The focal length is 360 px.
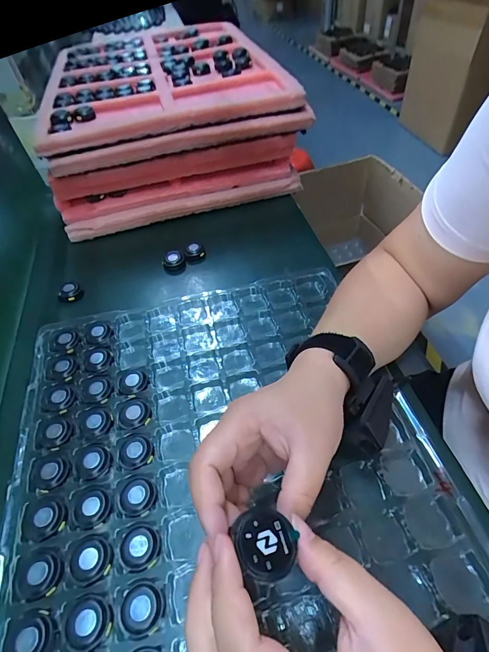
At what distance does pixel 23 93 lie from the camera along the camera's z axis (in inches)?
22.13

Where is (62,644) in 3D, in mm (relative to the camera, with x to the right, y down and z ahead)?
(-120, 210, 235)

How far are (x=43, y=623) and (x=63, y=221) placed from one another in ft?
1.629

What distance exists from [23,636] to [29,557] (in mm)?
46

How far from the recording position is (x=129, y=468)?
0.307 m

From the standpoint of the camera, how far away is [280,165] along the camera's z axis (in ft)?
1.848

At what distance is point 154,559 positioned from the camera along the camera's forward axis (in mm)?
264

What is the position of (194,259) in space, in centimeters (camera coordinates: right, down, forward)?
(-7.1, -9.3, 49.9)

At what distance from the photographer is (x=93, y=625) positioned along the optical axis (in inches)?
9.44

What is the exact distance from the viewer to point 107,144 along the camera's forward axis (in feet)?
1.616

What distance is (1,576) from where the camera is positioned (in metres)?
0.264

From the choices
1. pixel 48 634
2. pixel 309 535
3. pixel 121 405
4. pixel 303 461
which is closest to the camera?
pixel 309 535

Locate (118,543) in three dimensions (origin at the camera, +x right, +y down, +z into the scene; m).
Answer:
(-0.096, 0.165, 0.271)

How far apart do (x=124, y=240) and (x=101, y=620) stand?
0.484 metres

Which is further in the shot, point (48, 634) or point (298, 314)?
point (298, 314)

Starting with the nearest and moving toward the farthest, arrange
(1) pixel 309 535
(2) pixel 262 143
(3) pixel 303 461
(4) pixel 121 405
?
(1) pixel 309 535, (3) pixel 303 461, (4) pixel 121 405, (2) pixel 262 143

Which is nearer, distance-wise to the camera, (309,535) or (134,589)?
(309,535)

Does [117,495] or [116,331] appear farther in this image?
[116,331]

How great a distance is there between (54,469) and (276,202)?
18.79 inches

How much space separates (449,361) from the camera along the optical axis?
514 millimetres

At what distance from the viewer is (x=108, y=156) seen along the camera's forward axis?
0.496 meters

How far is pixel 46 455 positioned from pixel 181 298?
21.6cm

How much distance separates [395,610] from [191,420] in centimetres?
21.1
